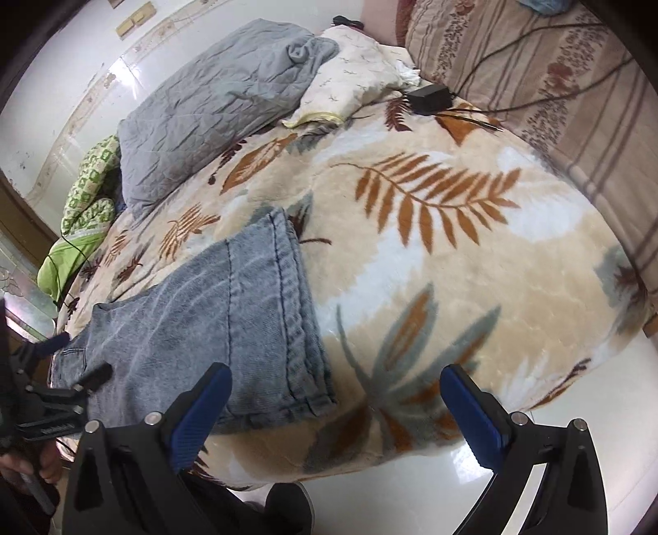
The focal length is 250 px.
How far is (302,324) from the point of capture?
167 mm

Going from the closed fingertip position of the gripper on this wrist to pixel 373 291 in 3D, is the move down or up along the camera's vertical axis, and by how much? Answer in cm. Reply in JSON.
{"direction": "up", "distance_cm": 3.6}

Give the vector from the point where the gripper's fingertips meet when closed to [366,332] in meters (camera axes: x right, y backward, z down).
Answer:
(0.020, -0.035, -0.009)

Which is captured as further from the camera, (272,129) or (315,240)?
(272,129)

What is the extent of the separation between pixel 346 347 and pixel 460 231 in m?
0.121

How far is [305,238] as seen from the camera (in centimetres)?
22.7

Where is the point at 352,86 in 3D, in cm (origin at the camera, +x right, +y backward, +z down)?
(3.2, -32.2, -34.2)

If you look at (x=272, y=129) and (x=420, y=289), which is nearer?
(x=420, y=289)

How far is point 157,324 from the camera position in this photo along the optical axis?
0.715ft

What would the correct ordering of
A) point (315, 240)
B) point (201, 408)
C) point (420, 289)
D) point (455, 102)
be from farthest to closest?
point (455, 102), point (315, 240), point (420, 289), point (201, 408)

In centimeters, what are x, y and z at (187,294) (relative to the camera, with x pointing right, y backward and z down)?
(-14.2, -21.7, 0.4)

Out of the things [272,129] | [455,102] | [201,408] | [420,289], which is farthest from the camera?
[272,129]

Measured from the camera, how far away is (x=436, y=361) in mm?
142

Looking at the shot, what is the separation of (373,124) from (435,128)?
0.353ft

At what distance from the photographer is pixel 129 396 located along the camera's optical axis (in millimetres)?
183

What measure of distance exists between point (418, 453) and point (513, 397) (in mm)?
76

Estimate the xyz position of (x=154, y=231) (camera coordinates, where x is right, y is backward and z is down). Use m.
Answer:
(-0.370, -0.415, -0.120)

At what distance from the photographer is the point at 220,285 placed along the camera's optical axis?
21.0 cm

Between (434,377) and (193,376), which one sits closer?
(434,377)

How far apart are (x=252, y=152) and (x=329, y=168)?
0.830 feet

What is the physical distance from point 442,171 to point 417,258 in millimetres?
106

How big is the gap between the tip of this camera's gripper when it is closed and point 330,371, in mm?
31

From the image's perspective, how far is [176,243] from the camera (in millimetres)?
314

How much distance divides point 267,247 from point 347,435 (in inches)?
6.32

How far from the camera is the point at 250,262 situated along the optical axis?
20.9cm

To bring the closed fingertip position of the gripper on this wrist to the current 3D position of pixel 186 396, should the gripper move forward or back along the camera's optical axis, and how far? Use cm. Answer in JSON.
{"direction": "back", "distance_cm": 5.4}

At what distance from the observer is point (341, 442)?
0.143 m
